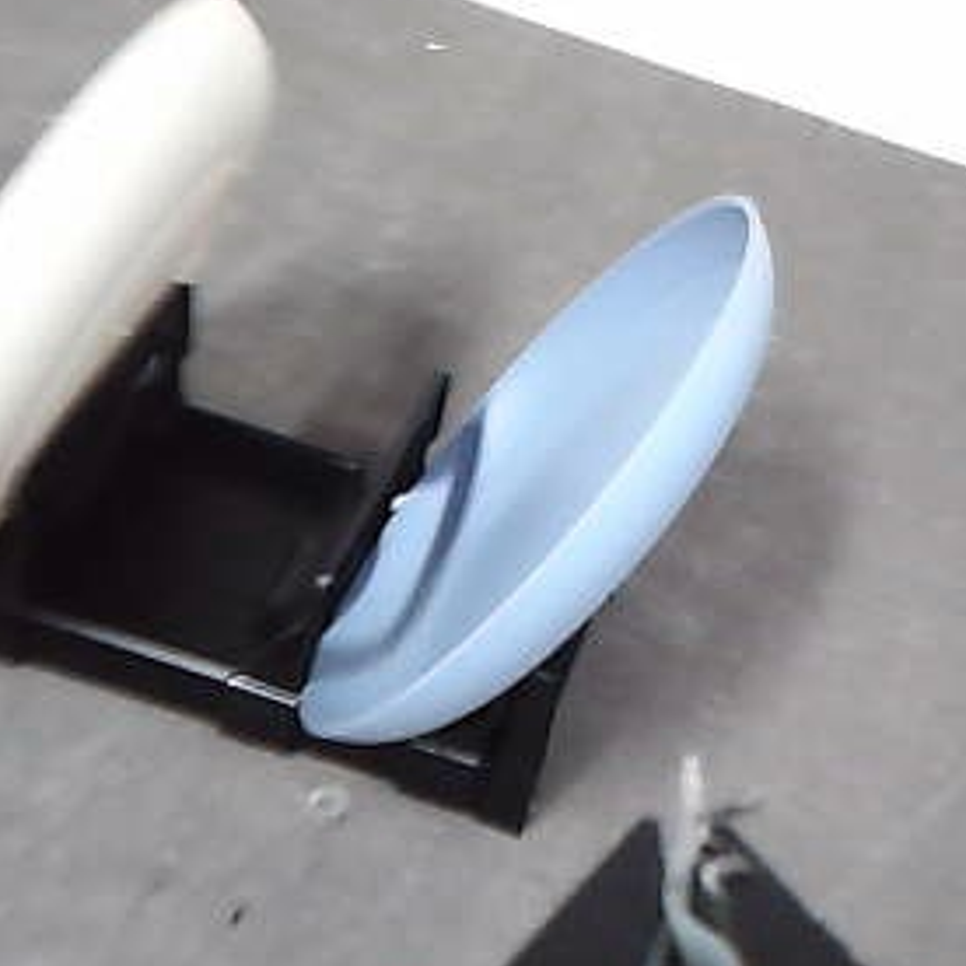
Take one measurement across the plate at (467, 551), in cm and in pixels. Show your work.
Actual size ~ 17.8 cm
Opposite edges: (344, 740), (765, 235)
Apparent size = sqrt((765 - 344)**2 + (740 - 235)**2) = 657 px
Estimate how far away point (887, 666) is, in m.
0.564
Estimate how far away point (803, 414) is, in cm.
64.6
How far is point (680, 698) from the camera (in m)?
0.535
